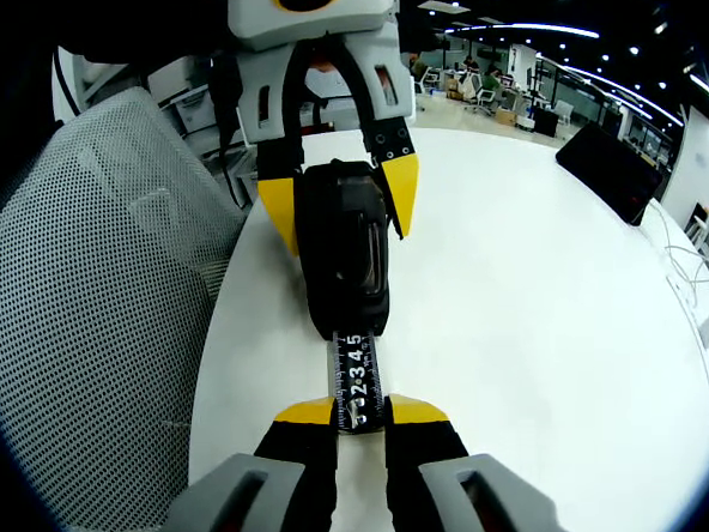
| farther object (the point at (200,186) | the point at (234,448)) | the point at (200,186) |
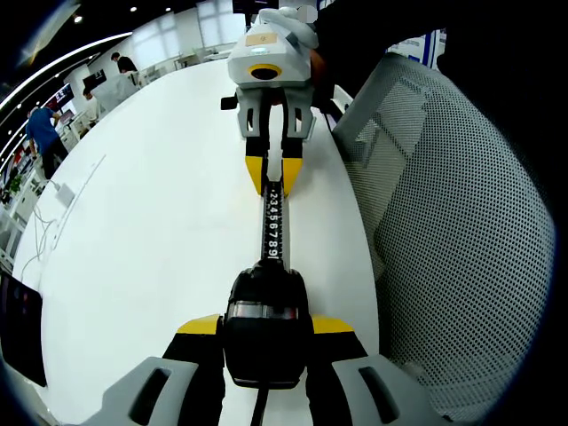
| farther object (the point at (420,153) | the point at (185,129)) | the point at (185,129) |
